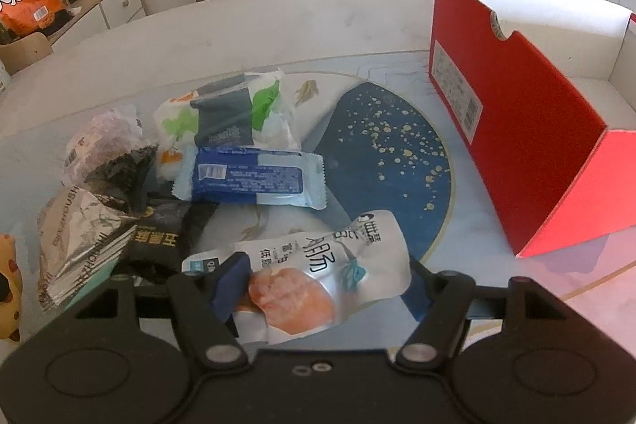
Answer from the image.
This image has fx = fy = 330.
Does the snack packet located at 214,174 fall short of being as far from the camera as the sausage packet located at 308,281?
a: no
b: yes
a: no
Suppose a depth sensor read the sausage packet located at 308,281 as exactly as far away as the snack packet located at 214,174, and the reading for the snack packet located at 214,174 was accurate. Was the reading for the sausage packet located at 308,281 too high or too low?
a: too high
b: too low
a: too high
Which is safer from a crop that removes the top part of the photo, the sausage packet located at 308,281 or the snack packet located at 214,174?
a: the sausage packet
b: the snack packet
a: the sausage packet
